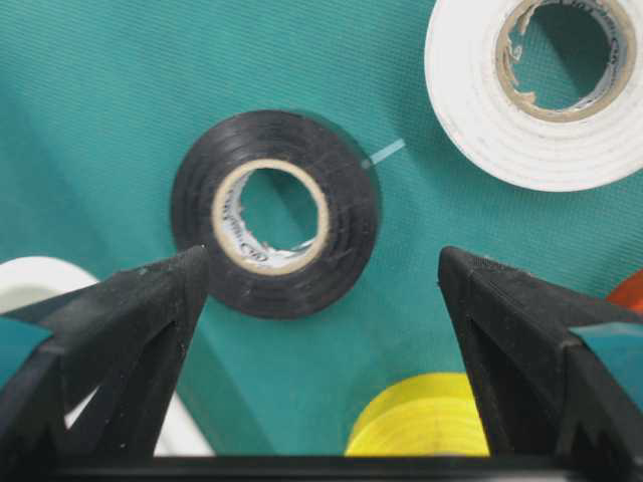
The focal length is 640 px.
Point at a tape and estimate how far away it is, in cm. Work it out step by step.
Position in the image: (266, 281)
Opposite edges: (174, 181), (372, 247)
Apparent span = √((372 - 174)² + (247 - 181)²) = 209 px
Physical span ≈ 6.7 cm
Depth = focal length · physical span / apparent span = 640 · 6.7 / 209 = 20.5 cm
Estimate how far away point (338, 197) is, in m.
0.199
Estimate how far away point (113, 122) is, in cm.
22.9
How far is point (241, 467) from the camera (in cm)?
7.1
